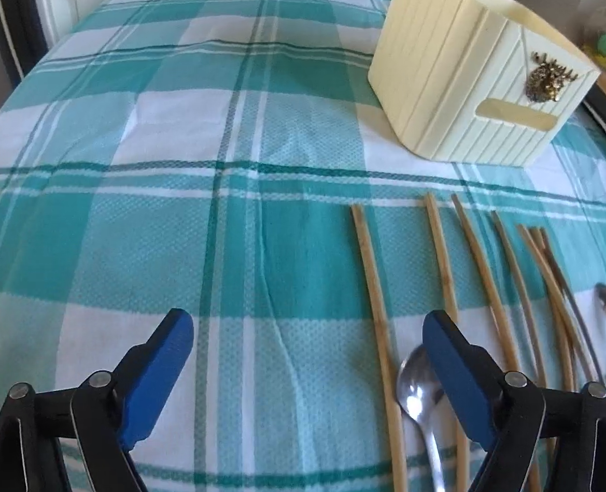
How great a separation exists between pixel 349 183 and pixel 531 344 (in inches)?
6.31

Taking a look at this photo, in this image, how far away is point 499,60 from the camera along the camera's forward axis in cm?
14.0

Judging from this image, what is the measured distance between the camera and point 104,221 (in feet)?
0.529

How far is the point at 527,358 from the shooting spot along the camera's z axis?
0.154 metres

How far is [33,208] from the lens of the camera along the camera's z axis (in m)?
0.156

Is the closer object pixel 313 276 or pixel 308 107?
pixel 313 276

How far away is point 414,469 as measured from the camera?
0.398ft

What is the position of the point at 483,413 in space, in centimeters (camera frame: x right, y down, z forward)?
(4.6, 4.4, 6.5)

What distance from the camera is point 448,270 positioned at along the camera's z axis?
17.3 centimetres

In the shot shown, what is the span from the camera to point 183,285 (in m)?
0.153

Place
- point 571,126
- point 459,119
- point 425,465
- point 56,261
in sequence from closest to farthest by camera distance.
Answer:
point 425,465 < point 56,261 < point 459,119 < point 571,126

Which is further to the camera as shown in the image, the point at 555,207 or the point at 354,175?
the point at 555,207

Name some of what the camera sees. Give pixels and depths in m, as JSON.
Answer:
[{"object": "small spoon", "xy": [416, 388], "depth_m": 0.133}]

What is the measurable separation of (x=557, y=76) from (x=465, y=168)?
4.24 inches

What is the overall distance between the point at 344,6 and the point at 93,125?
0.370 metres

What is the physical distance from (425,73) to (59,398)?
24.5cm

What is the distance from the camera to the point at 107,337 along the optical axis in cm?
13.3

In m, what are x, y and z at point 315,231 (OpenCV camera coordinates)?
(0.007, -0.008, 0.178)
